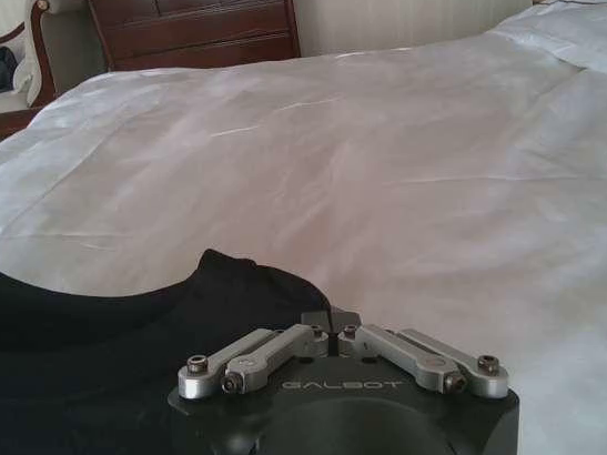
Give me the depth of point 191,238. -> The depth is 44.5 cm.
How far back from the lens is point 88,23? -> Around 255.0 cm.
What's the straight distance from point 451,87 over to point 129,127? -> 57.4 cm
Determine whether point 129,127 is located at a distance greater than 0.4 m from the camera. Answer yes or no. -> Yes
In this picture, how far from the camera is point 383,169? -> It's roughly 49.8 cm from the lens.
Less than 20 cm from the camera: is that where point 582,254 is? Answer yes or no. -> No
